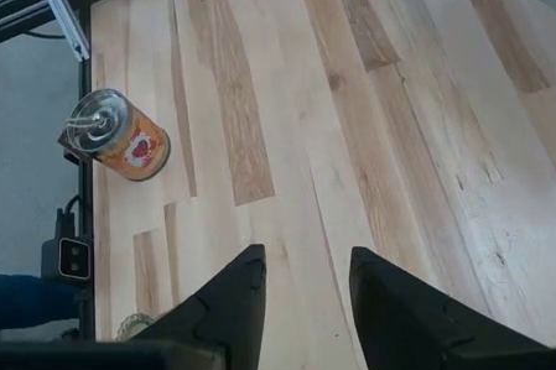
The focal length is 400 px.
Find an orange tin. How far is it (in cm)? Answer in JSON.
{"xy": [114, 134], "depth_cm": 42.1}
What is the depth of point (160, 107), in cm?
52.5
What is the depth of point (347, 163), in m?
0.426
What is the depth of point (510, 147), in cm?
38.5
